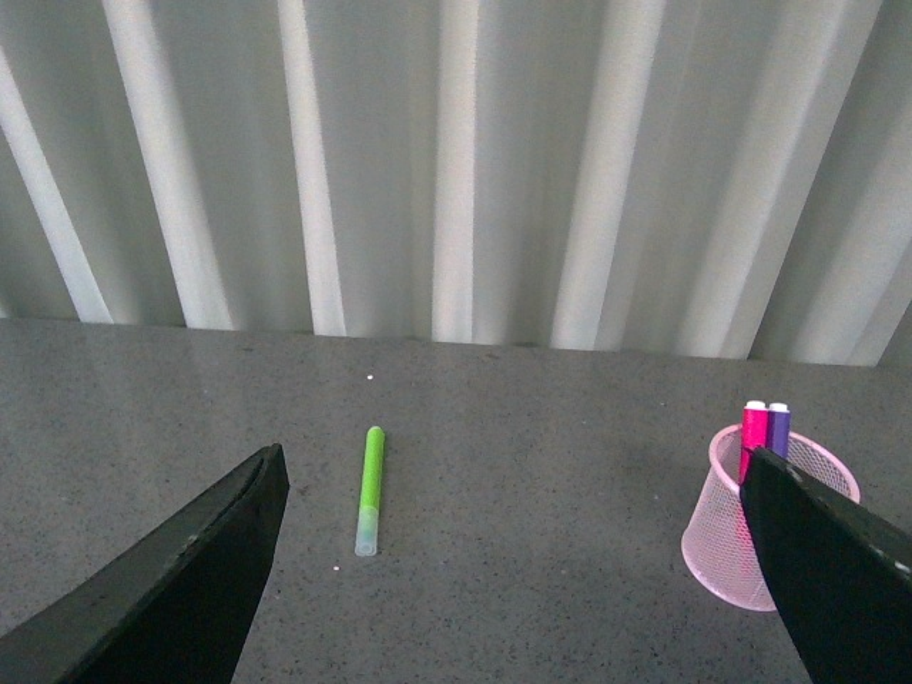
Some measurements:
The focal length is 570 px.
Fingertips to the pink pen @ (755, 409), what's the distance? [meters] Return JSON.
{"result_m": 0.332}
